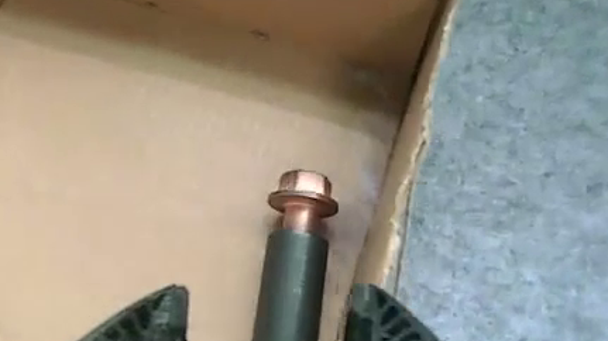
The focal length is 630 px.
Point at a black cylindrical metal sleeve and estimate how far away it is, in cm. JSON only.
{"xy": [289, 300], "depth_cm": 17.2}
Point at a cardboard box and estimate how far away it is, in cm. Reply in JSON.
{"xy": [45, 126], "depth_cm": 21.5}
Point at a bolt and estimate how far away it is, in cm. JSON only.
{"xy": [305, 202], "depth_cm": 18.4}
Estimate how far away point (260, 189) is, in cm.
20.2
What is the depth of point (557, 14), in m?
0.219
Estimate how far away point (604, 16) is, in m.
0.217
